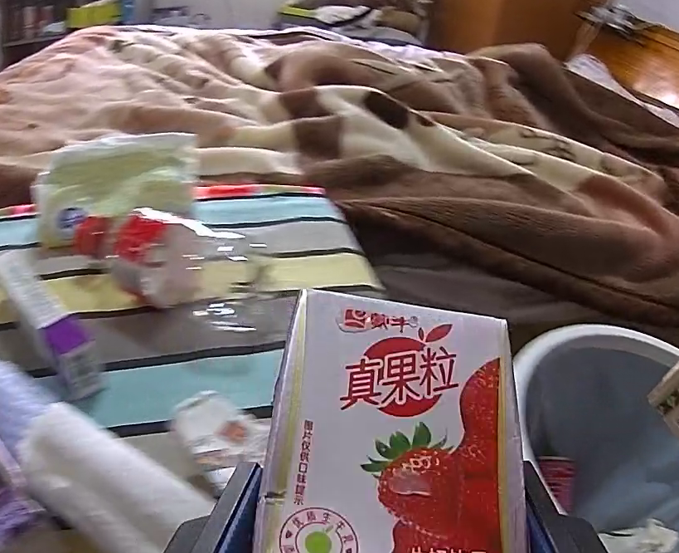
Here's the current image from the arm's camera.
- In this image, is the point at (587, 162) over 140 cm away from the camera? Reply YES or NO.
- NO
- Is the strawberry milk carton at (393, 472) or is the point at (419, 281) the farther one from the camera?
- the point at (419, 281)
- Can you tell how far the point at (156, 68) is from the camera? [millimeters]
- 1055 mm
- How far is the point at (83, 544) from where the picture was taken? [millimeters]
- 189 mm
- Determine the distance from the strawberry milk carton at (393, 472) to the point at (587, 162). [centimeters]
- 95.0 cm
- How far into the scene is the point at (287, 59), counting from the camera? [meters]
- 0.942 m
